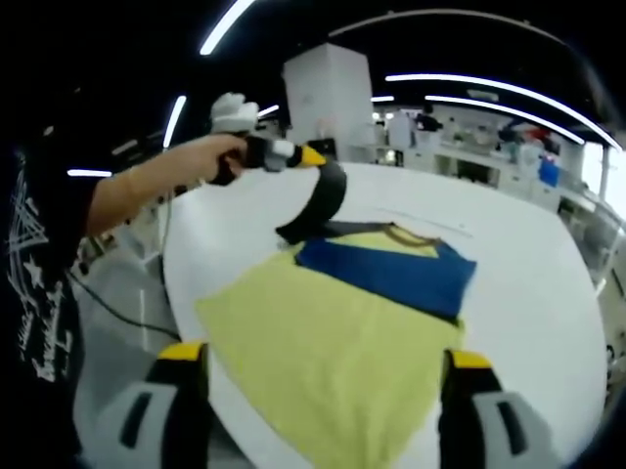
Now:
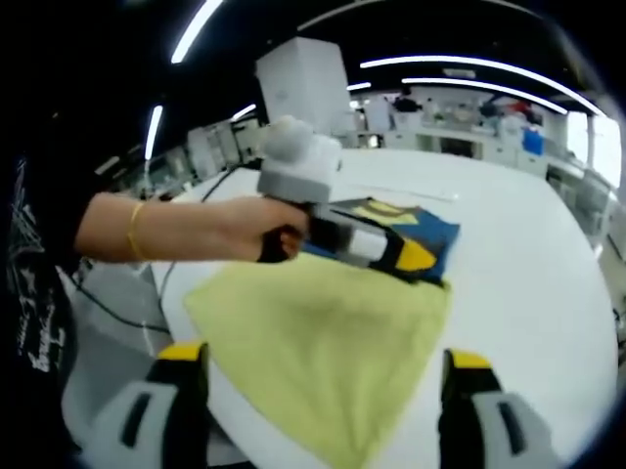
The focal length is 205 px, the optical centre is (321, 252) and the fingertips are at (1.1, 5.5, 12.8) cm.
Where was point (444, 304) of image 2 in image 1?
[457, 341]
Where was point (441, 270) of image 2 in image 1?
[457, 308]
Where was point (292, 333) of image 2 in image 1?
[307, 352]
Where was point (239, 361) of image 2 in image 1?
[251, 374]
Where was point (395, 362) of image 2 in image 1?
[408, 391]
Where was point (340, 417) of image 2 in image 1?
[353, 437]
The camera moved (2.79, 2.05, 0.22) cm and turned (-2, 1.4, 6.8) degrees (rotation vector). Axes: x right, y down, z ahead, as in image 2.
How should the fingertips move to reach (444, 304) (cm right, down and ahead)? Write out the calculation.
In image 1: (457, 341)
Lens distortion: too large to triangulate
Depth by eye ≈ 20.6 cm
Right of the camera ≈ 14.5 cm
Down from the camera ≈ 6.1 cm
From the fingertips = (right, down, depth) - fingertips = (14.5, 6.1, 20.6) - (1.1, 5.5, 12.8) = (13.4, 0.6, 7.8) cm
Is that point where the fingertips would close? no
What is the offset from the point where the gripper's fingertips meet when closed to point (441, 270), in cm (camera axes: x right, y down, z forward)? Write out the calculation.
In image 1: (457, 308)
Lens distortion: too large to triangulate
Depth by eye ≈ 23.6 cm
Right of the camera ≈ 15.7 cm
Down from the camera ≈ 2.3 cm
From the fingertips = (right, down, depth) - fingertips = (15.7, 2.3, 23.6) - (1.1, 5.5, 12.8) = (14.6, -3.2, 10.8) cm
Is that point where the fingertips would close? no
